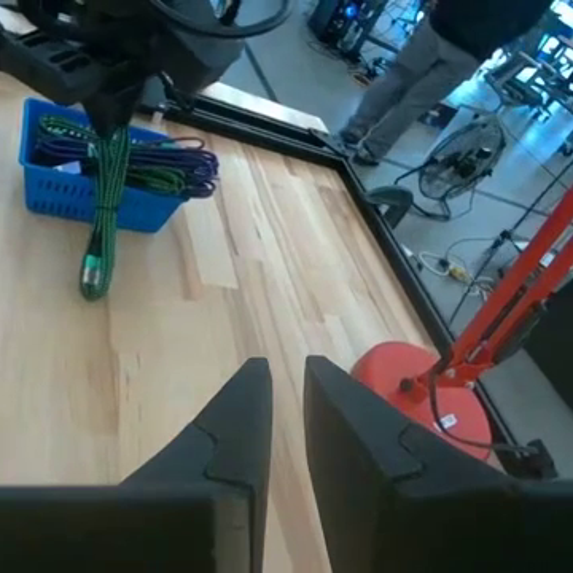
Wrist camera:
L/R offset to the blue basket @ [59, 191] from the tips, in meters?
left 0.170
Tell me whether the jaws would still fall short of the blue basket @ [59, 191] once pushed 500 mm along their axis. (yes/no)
No.
